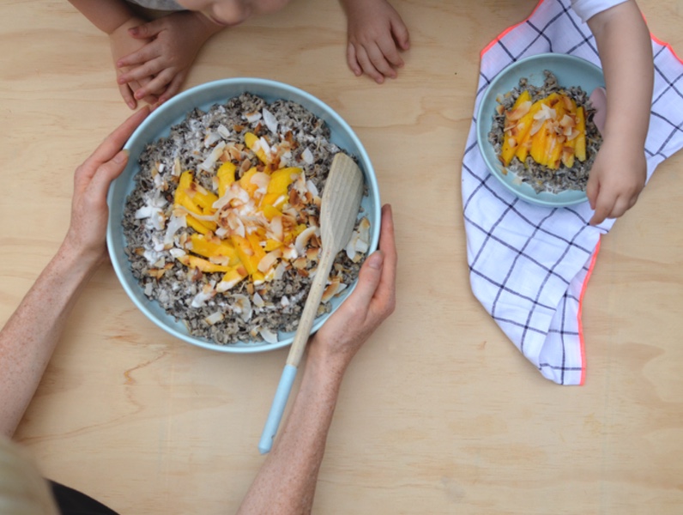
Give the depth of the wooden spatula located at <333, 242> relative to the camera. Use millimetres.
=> That's 906 millimetres.
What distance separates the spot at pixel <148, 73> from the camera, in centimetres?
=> Looks like 97.3 centimetres.
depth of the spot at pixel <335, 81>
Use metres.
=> 0.990 metres or so.
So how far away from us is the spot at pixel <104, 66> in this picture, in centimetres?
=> About 98.9 centimetres from the camera.
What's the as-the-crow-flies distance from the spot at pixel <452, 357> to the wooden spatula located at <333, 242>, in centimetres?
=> Roughly 18.9 centimetres.
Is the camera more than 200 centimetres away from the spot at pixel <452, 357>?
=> No
